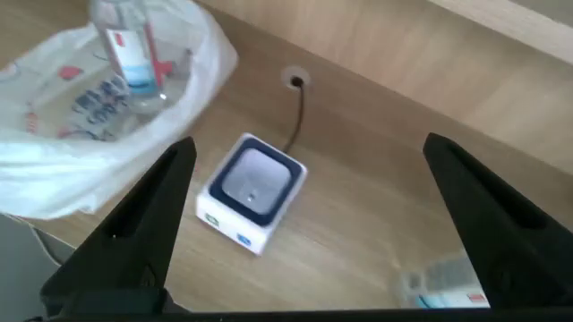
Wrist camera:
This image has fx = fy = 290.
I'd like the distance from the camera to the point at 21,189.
Roughly 309 millimeters
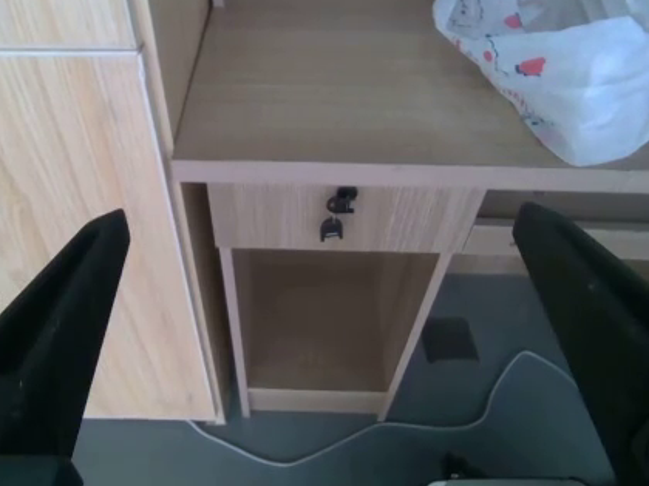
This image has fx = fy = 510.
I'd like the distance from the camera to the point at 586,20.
Roughly 626 millimeters
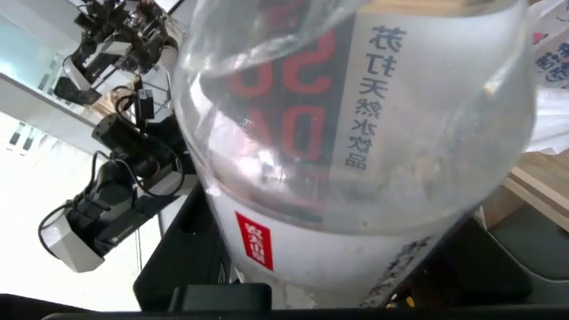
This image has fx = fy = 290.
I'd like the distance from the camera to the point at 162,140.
Roughly 498 millimeters
